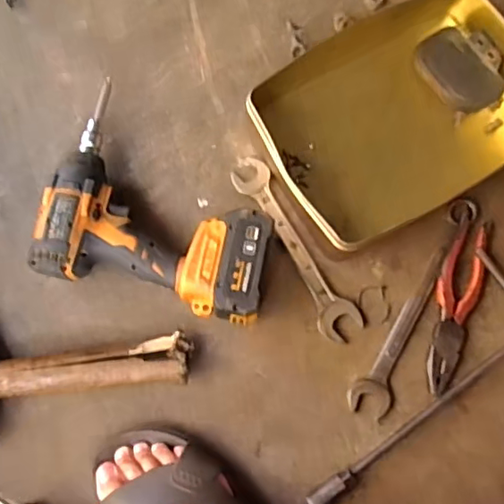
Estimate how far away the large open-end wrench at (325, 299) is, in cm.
61.2
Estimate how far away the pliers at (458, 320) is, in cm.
59.0
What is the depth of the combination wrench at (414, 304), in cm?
59.0
